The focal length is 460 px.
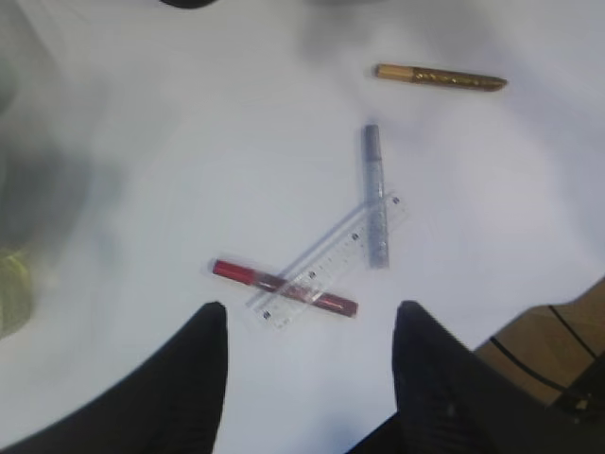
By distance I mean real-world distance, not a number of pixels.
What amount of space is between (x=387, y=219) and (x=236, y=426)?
215mm

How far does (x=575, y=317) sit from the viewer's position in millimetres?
463

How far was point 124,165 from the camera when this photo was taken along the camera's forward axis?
0.38 metres

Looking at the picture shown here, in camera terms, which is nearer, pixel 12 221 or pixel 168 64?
pixel 12 221

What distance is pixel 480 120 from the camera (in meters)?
0.45

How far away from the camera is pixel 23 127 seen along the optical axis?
1.184ft

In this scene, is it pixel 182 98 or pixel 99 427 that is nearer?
pixel 99 427

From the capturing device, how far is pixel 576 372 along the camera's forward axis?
478mm

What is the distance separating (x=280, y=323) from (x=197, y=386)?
0.31m

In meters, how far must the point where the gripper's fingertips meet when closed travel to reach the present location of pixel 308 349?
0.29

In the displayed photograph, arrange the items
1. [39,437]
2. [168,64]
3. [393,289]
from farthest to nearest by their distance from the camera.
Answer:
[393,289] → [168,64] → [39,437]

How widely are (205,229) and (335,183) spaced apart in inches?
4.71

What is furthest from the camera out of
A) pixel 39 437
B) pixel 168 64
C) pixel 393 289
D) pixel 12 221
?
pixel 393 289

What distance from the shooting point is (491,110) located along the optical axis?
45.1 cm

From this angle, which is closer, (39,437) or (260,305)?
(39,437)

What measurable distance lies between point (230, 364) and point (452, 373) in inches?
12.91

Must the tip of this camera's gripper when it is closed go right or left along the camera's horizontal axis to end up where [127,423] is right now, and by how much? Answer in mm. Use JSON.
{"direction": "left", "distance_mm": 28}

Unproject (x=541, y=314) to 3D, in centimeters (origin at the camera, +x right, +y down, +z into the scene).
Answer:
(22.9, 10.0, 45.3)

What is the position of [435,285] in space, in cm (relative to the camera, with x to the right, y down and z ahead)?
(12.0, 6.8, 42.7)

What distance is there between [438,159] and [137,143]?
267 millimetres

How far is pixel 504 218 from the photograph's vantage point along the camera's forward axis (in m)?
0.45

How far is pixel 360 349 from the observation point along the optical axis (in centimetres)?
40.9

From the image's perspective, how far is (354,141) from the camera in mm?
418

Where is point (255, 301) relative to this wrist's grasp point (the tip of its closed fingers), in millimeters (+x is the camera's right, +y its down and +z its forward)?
(-43, 45, 271)

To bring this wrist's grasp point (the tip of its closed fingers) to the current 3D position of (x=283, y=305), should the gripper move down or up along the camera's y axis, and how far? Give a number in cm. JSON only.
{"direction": "down", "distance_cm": 4.9}

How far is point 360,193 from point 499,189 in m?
0.14

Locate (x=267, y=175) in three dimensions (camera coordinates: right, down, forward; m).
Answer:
(-0.031, -0.030, 0.400)
